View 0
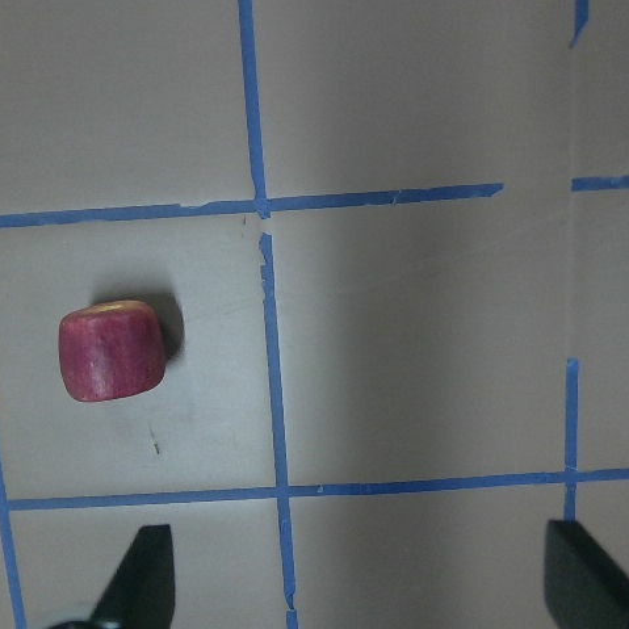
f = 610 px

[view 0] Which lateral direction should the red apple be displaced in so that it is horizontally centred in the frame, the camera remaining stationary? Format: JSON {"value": "right"}
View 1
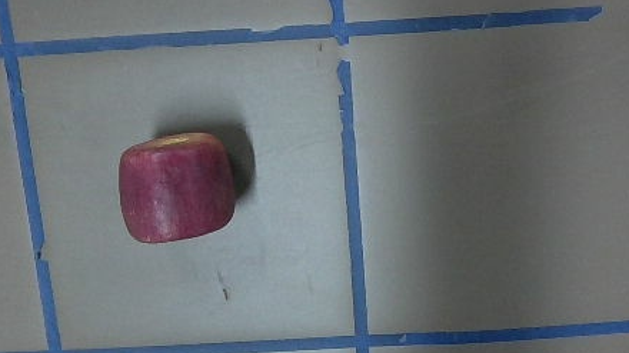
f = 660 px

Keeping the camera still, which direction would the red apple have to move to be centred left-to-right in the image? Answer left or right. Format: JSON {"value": "right"}
